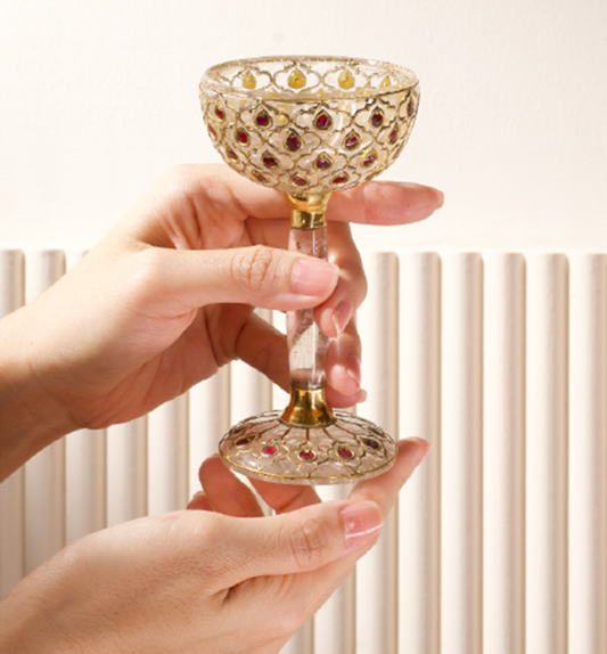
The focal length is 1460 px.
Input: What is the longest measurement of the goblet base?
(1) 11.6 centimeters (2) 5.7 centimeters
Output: 2
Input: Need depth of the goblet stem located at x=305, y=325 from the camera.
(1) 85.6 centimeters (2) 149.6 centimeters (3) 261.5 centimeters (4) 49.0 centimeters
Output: 4
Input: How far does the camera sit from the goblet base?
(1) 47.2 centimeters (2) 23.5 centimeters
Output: 1
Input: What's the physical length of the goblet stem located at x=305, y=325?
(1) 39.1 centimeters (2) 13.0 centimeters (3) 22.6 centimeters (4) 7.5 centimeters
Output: 4
